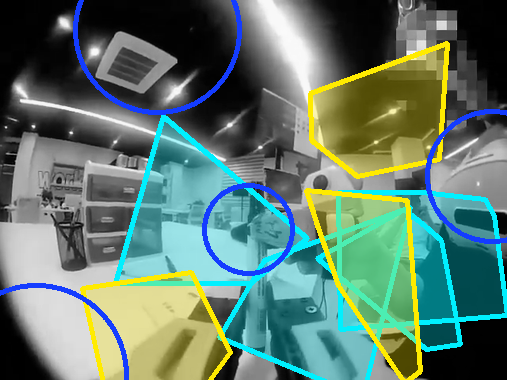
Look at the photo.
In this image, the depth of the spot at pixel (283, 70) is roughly 185 centimetres.
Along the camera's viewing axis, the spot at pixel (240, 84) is 221 centimetres out.
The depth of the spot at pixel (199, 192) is 560 centimetres.
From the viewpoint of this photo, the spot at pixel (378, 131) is 293 centimetres away.
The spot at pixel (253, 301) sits 9 centimetres from the camera.
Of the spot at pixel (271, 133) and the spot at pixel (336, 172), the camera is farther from the spot at pixel (271, 133).
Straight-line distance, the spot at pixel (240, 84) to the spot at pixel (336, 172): 277 centimetres.
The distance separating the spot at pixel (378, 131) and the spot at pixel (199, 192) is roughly 574 centimetres.
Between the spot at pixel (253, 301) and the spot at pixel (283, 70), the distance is 265 centimetres.
